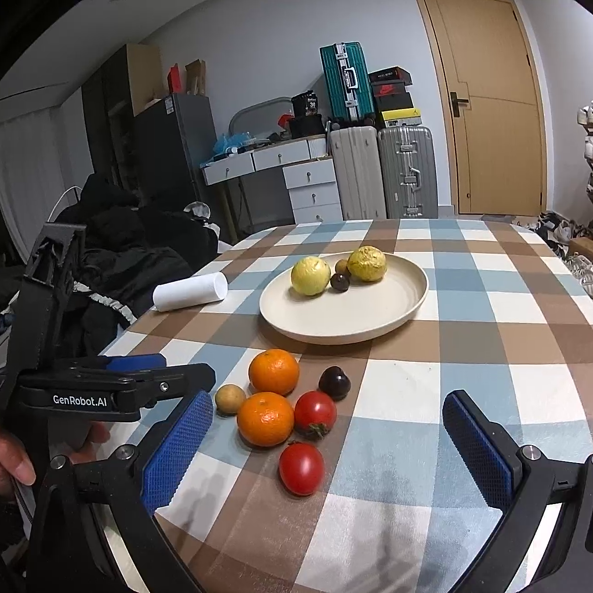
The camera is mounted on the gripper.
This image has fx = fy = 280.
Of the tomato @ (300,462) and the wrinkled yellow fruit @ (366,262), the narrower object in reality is the tomato.
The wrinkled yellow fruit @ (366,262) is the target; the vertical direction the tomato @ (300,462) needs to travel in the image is up.
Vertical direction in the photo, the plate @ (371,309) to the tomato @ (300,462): down.
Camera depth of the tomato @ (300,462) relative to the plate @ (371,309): closer.
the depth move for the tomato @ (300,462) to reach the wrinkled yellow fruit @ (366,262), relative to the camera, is farther
